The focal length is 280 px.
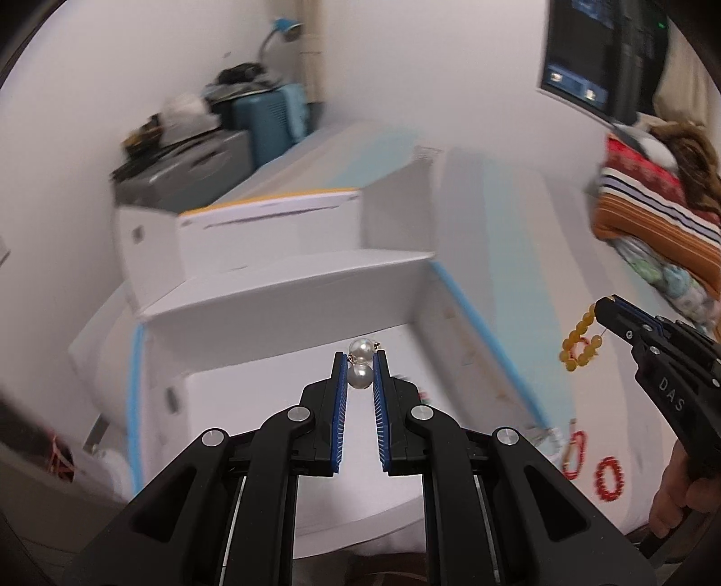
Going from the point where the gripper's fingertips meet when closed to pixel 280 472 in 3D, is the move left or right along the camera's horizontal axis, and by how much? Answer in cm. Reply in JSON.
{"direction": "left", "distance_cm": 1.8}

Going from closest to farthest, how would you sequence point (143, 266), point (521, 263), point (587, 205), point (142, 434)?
point (142, 434)
point (143, 266)
point (521, 263)
point (587, 205)

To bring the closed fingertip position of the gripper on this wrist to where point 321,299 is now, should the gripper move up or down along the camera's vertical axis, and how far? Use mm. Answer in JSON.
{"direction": "up", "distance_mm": 32}

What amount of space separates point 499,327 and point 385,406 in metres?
0.39

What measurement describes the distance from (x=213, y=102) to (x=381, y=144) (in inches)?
25.94

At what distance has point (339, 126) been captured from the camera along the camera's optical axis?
107.1 cm

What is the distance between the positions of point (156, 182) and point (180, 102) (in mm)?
291

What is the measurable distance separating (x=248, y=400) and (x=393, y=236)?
303mm

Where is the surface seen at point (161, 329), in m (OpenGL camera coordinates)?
(-0.210, -0.035, -0.239)

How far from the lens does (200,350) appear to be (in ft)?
0.93

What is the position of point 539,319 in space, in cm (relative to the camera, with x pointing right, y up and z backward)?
(32.7, -4.1, -42.5)

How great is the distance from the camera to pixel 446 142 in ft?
3.48

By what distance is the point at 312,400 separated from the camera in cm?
8.9

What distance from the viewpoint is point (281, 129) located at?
0.92m

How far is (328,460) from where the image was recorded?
0.07m

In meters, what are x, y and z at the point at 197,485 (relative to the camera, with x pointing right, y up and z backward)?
(-0.039, -0.046, -0.047)

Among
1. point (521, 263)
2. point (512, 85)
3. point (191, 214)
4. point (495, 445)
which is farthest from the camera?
point (512, 85)

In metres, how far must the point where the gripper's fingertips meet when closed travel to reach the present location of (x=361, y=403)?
0.20

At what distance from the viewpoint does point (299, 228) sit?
18.75 inches

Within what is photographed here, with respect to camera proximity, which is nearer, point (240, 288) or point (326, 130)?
point (240, 288)

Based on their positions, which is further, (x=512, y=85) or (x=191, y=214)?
(x=512, y=85)

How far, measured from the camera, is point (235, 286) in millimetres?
261

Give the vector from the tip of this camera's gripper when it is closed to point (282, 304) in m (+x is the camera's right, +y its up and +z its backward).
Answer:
(-0.080, 0.026, -0.153)

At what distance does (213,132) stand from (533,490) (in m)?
1.02

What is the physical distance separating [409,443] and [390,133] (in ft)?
4.06

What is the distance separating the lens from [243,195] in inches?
26.98

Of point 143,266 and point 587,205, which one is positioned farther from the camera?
point 587,205
